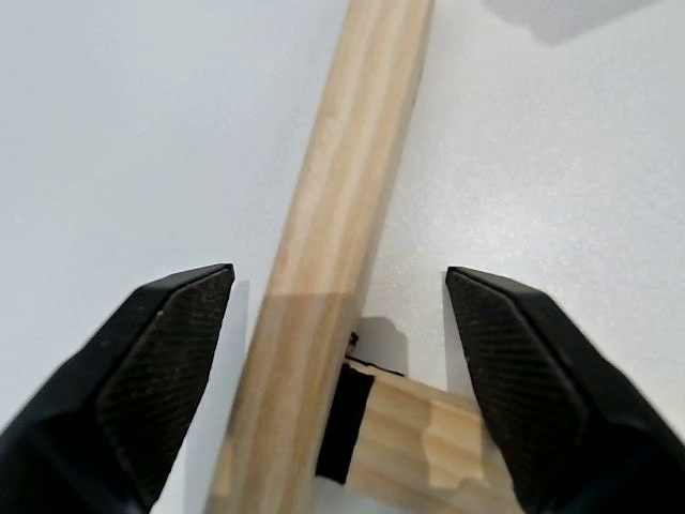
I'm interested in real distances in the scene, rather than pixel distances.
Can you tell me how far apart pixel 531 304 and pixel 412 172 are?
0.064 m

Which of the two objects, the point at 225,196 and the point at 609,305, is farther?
the point at 225,196

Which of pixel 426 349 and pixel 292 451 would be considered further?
pixel 426 349

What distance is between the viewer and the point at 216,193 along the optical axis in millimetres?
131

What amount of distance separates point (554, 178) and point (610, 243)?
0.083ft

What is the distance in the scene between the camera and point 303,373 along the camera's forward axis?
0.077m

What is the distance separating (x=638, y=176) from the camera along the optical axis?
3.85 inches

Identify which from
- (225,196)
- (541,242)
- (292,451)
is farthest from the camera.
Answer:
(225,196)

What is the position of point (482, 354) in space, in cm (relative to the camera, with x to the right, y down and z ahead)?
(3.4, 2.2, 7.9)

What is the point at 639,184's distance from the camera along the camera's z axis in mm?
97

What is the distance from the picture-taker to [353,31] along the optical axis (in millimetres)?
96

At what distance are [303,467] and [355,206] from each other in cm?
6.7

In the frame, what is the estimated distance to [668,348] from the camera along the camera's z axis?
0.089 meters

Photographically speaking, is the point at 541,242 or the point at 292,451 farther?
the point at 541,242

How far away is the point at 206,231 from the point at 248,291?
0.031 metres

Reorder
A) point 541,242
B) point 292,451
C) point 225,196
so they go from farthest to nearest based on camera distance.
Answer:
point 225,196 > point 541,242 > point 292,451

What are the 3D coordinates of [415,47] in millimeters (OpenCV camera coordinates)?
(22, -64, 95)

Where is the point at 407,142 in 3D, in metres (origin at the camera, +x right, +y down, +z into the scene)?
(0.024, -0.044, 0.116)

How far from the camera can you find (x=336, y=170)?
0.089 meters

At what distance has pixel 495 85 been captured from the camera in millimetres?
112

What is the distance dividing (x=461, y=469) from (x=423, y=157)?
95mm

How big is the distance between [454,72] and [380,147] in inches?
2.11

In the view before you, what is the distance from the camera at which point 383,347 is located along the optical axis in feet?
0.352
